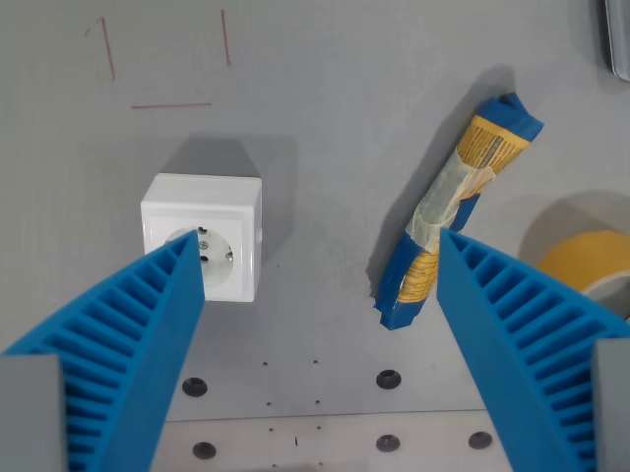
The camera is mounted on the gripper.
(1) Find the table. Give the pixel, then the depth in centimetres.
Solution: (335, 118), 35.1cm
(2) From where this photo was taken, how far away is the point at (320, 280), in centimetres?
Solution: 40.0
